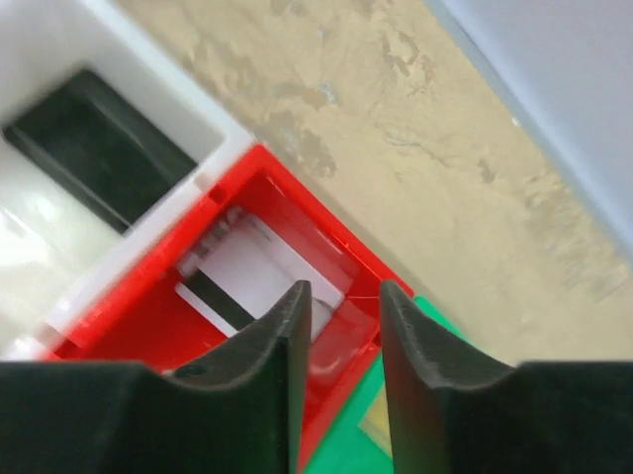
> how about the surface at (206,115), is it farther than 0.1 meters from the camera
Yes.
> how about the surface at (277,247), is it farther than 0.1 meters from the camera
Yes.
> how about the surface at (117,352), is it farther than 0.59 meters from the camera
No.
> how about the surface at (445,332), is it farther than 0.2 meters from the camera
No.
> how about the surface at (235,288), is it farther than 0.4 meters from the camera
No.
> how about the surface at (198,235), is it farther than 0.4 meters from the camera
No.
